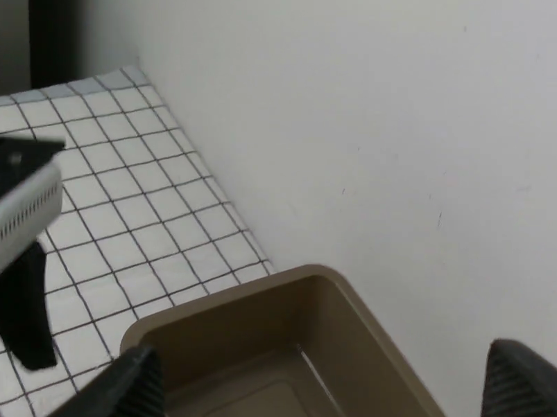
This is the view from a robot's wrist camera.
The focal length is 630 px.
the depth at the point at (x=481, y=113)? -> about 17.8 inches
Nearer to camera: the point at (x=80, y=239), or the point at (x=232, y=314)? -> the point at (x=232, y=314)
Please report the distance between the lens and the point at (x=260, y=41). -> about 26.2 inches
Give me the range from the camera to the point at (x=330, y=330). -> about 24.6 inches
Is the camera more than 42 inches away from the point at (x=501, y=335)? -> no
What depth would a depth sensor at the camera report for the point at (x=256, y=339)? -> about 24.7 inches
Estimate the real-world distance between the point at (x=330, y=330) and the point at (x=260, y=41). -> about 12.1 inches
